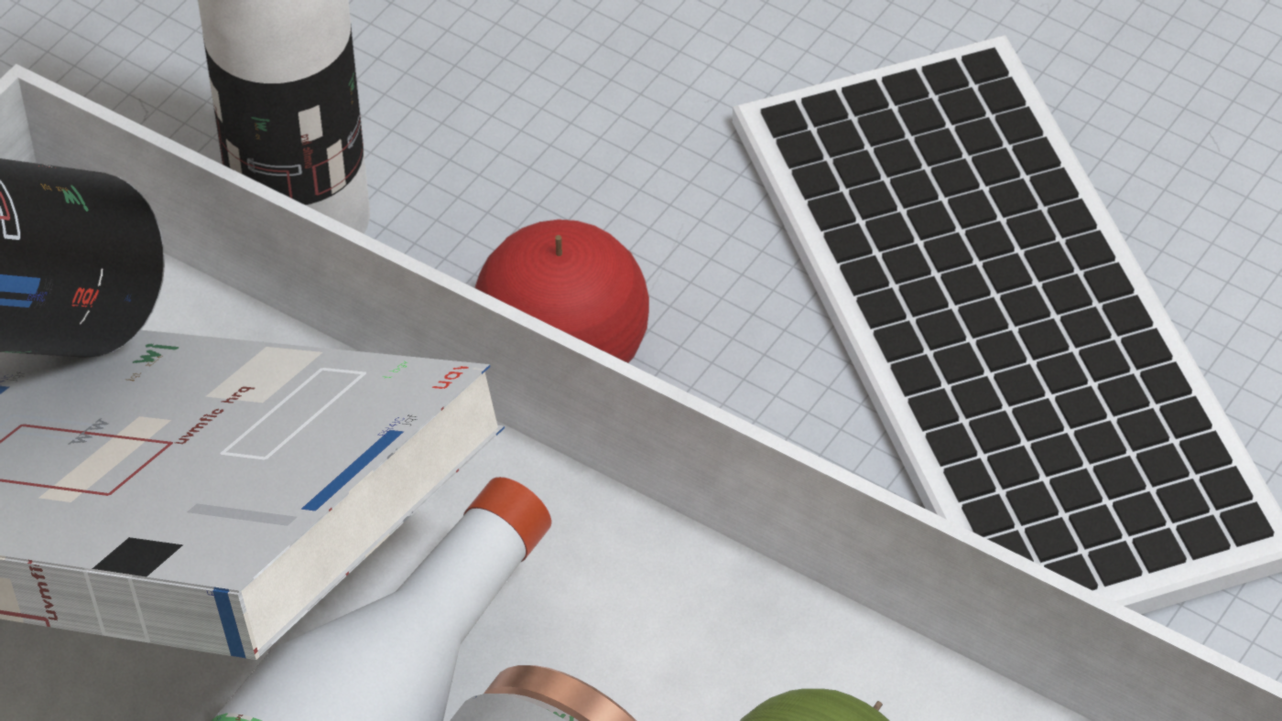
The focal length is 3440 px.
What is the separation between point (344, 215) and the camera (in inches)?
57.35

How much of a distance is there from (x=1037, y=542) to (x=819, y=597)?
0.292 ft

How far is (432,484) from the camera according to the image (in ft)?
4.17

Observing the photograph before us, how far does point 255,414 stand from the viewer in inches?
50.89

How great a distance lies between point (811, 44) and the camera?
1.55 meters

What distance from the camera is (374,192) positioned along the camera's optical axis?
149.6 cm

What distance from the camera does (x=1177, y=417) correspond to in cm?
139.4

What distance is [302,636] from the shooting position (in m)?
1.27

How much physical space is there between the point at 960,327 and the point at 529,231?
0.602 feet

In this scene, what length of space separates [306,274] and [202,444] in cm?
15.6

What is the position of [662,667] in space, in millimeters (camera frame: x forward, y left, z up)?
(1337, -8, -119)

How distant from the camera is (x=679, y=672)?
52.55 inches

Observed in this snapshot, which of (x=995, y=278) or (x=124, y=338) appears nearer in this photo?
(x=124, y=338)

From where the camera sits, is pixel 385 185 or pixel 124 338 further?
pixel 385 185

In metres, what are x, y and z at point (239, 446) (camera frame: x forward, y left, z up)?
(1.271, 0.149, -0.032)

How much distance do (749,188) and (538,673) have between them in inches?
12.97

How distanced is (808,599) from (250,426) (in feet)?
0.77

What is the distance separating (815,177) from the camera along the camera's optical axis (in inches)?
58.16

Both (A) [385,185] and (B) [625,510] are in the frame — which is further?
(A) [385,185]

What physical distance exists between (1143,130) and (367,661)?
467mm

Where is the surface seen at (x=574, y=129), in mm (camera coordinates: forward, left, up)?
(1519, 29, 102)
